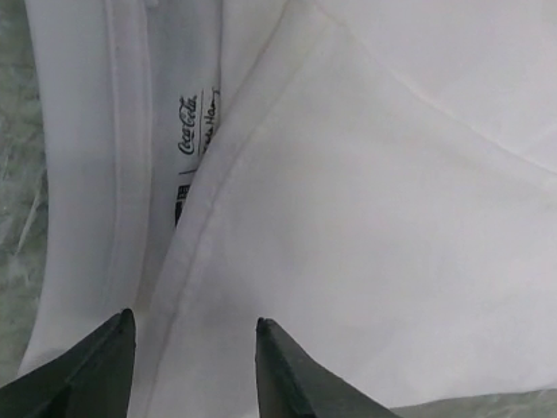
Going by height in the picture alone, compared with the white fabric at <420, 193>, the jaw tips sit lower.
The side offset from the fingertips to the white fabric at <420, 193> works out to 7.5 cm to the right.
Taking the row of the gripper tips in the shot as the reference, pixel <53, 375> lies below it.
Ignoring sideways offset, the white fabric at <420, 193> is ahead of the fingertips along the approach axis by 5.3 cm.
